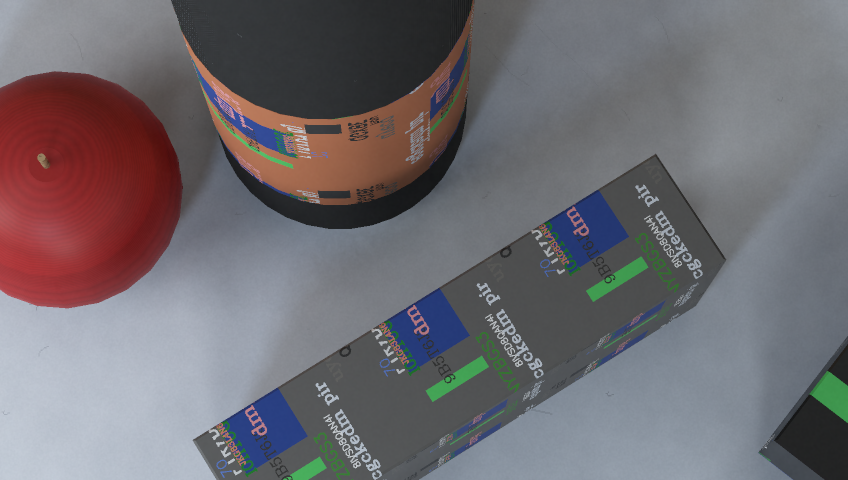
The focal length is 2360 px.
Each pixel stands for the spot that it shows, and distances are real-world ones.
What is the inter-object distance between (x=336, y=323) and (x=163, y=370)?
0.062m

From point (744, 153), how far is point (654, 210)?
0.337 feet

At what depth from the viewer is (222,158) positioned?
2.713ft

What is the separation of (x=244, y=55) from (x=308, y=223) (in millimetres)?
204

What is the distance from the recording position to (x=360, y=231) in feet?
2.696

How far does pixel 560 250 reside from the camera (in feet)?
2.404

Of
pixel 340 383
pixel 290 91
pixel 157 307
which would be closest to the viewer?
pixel 290 91

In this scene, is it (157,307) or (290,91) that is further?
(157,307)

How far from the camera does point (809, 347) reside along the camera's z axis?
2.670 ft

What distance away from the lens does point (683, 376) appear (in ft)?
2.664

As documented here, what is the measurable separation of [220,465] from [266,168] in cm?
9.9

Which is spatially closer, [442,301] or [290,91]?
[290,91]

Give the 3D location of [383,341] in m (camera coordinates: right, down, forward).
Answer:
(-0.012, 0.031, 0.727)

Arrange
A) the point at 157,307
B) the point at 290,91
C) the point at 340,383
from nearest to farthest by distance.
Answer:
1. the point at 290,91
2. the point at 340,383
3. the point at 157,307

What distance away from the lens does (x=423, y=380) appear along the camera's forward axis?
725 mm

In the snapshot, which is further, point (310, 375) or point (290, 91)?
point (310, 375)

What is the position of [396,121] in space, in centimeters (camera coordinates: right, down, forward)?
(-0.8, -3.5, 69.4)

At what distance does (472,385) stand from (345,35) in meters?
0.166

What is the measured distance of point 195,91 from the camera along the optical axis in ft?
2.729

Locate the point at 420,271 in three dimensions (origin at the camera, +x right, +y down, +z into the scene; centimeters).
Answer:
(-0.1, 1.1, 81.9)

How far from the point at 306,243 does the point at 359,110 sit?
162 mm

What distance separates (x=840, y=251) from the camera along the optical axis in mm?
820

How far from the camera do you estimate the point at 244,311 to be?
2.678 ft
